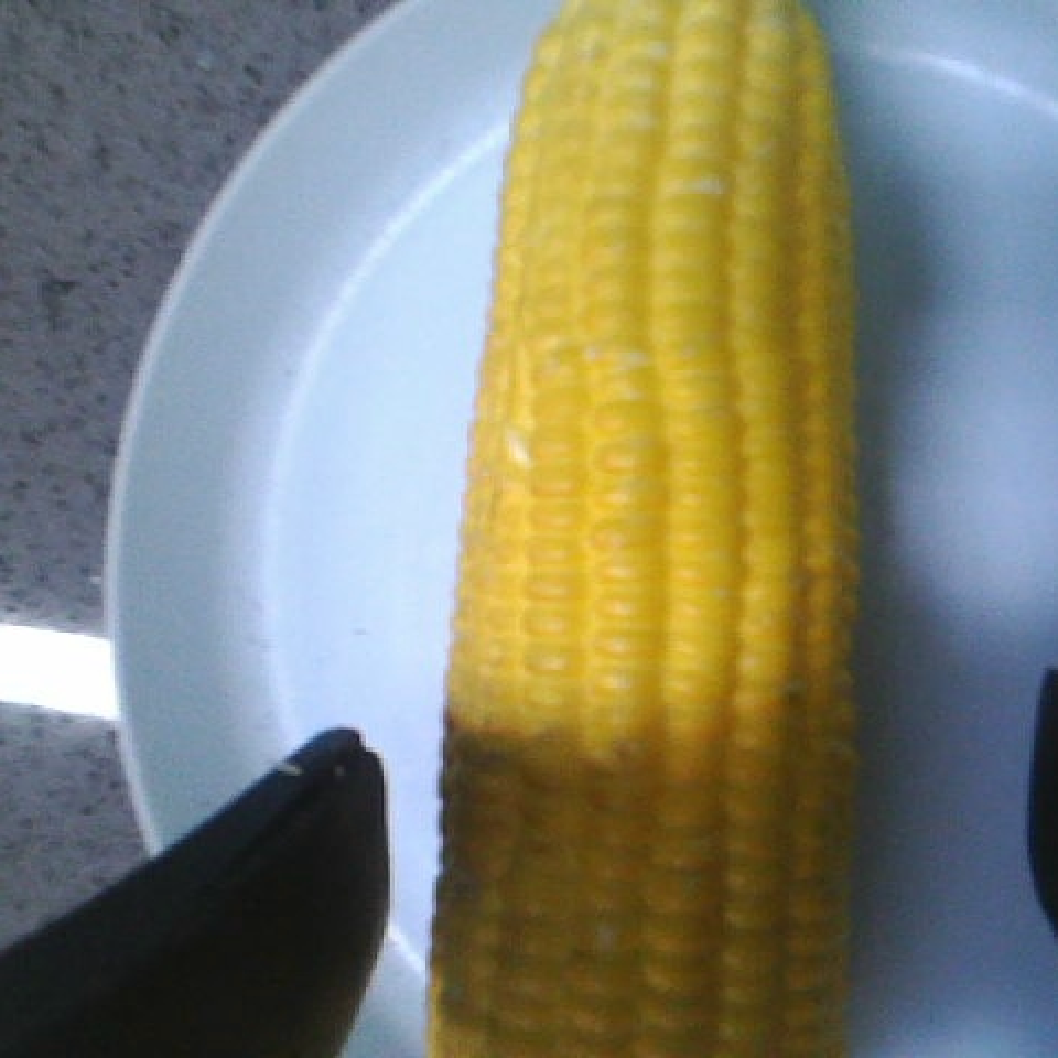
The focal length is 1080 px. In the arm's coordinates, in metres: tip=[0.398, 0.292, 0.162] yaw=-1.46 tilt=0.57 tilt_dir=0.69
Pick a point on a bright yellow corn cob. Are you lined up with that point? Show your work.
Bright yellow corn cob: at (649, 776)
Where the gripper would land: (721, 801)
Error right in the image ≈ -0.005 m
Error up in the image ≈ 0.004 m
Image right, in the arm's axes = (cos(yaw), sin(yaw)) = (cos(-1.46), sin(-1.46)) = (0.111, -0.994)
Image up, in the arm's axes = (-sin(yaw), cos(yaw)) = (0.994, 0.111)
Move = error right × image right + error up × image up = -0.005 × (0.111, -0.994) + 0.004 × (0.994, 0.111) = (0.003, 0.005) m
Target = tip + move = (0.398, 0.292) + (0.003, 0.005) = (0.401, 0.297) m
Length of the move = √(0.003² + 0.005²) = 0.006 m
Lined up (within 0.02 m)? 0.006 < 0.02, so yes
